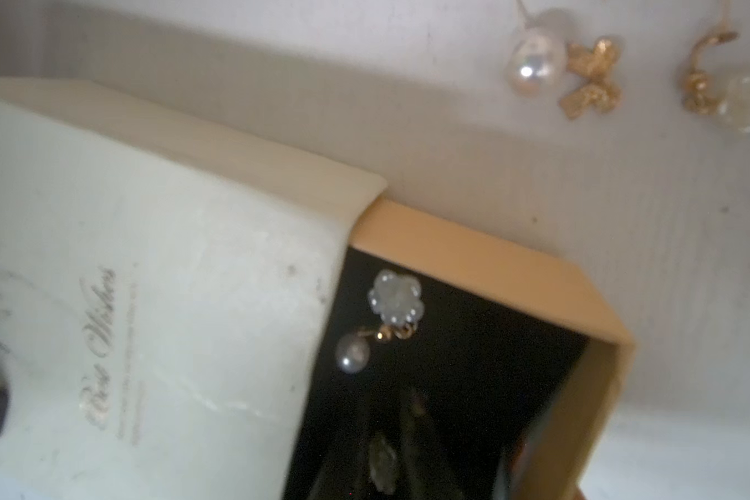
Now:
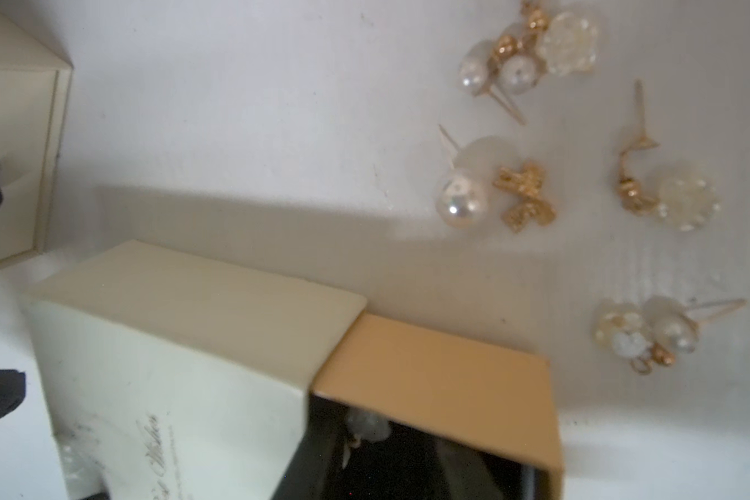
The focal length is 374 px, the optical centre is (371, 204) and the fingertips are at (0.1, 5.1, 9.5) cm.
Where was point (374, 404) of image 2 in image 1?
[417, 265]
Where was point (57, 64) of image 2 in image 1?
out of view
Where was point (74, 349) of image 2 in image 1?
out of view
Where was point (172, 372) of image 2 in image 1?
[155, 206]
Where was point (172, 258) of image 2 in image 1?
[147, 100]
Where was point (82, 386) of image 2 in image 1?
[0, 231]
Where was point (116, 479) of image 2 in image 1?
[25, 367]
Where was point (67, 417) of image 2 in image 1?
out of view
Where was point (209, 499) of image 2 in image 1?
[171, 385]
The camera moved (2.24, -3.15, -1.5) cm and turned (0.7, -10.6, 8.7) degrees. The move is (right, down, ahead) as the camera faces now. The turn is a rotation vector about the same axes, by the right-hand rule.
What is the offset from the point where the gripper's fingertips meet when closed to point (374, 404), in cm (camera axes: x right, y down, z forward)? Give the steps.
In image 1: (417, 265)
Lens distortion: small
Corrected for the turn = (417, 265) rotated by (-0.7, 10.6, -8.7) degrees = (499, 259)
Parallax in y = 259 - 404 = -145 px
Pixels from centre = 259 - 204 = 55 px
Depth = (focal length · move down - pixels from centre · move ahead) / parallax = (374 · (-3.15) - 55 · (-1.5)) / (-145) = (-1178.1 - (-82.5)) / (-145) = -1095.6 / (-145) = 7.6 cm
Right of the camera ≈ 0.0 cm
Down from the camera ≈ 3.8 cm
From the fingertips = (right, down, depth) - fingertips = (0.0, 3.8, 7.6) - (0.1, 5.1, 9.5) = (-0.1, -1.3, -1.9) cm
Would the fingertips close on that exact spot? no
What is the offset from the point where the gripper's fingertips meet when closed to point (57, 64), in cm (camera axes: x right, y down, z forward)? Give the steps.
In image 1: out of view, so can't triangulate
Depth by eye ≈ 12.0 cm
Right of the camera ≈ -10.2 cm
Down from the camera ≈ -4.2 cm
From the fingertips = (right, down, depth) - fingertips = (-10.2, -4.2, 12.0) - (0.1, 5.1, 9.5) = (-10.3, -9.3, 2.5) cm
Would the fingertips close on that exact spot? no
